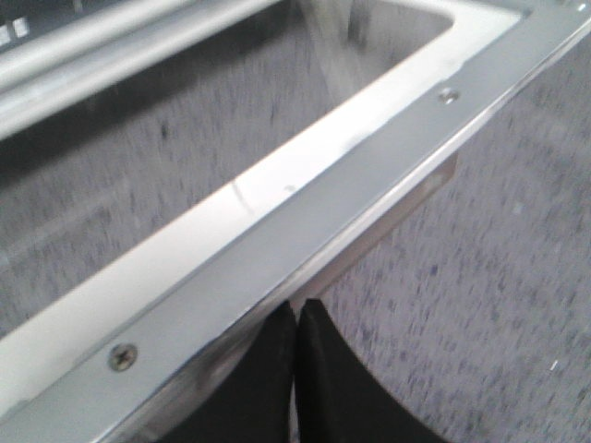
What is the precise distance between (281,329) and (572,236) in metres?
0.182

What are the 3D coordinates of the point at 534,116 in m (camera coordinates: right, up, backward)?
(0.133, 0.048, -0.256)

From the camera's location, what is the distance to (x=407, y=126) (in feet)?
0.435

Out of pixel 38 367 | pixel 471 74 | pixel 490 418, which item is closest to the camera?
pixel 38 367

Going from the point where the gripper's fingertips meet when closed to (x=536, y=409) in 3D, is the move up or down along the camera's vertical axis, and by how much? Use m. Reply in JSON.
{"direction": "down", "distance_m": 0.047}

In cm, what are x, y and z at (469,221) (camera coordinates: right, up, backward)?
(8.3, -0.9, -22.0)

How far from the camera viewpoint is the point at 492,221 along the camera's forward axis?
0.724 feet

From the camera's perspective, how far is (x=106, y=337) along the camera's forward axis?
10.5cm

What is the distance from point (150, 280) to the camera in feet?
0.377

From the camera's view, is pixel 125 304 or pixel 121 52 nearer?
pixel 125 304

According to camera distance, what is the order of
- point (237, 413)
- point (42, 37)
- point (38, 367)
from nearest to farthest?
point (237, 413) < point (38, 367) < point (42, 37)

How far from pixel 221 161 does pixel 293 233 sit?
0.124m

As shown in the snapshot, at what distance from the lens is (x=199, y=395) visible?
0.102 m

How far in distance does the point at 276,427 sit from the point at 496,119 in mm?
234

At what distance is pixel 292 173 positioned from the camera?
13.3cm

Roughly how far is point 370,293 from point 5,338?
13.5cm

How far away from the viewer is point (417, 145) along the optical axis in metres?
0.126

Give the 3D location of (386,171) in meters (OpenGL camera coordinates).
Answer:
(0.024, 0.009, -0.121)

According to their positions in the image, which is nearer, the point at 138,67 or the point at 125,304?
the point at 125,304

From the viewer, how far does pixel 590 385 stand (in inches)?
7.16

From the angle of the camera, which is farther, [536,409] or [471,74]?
[536,409]

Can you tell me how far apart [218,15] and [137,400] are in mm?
201

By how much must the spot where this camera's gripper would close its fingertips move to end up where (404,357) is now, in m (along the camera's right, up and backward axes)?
(0.044, -0.029, -0.068)

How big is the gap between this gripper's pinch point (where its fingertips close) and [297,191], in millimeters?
37

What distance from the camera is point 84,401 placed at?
3.52 inches

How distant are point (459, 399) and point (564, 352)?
0.165 feet

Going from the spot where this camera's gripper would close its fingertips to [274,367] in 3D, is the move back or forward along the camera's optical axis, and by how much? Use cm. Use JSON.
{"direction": "back", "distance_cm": 3.6}
